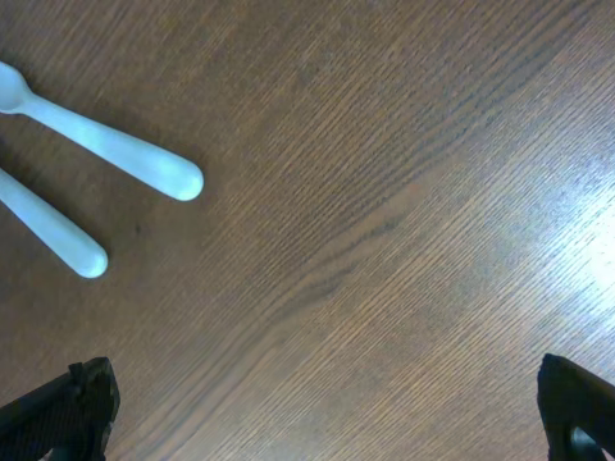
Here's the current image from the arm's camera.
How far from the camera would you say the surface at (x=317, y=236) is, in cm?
23.3 centimetres, roughly.
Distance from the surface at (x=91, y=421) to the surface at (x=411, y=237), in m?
Just about 0.178 metres.
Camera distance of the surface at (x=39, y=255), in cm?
About 25.1 centimetres from the camera.
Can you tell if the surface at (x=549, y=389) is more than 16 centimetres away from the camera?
no
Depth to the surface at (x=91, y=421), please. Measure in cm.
8.7 centimetres or so.
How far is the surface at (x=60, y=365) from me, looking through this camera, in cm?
The surface at (x=60, y=365) sits about 26.4 centimetres away.
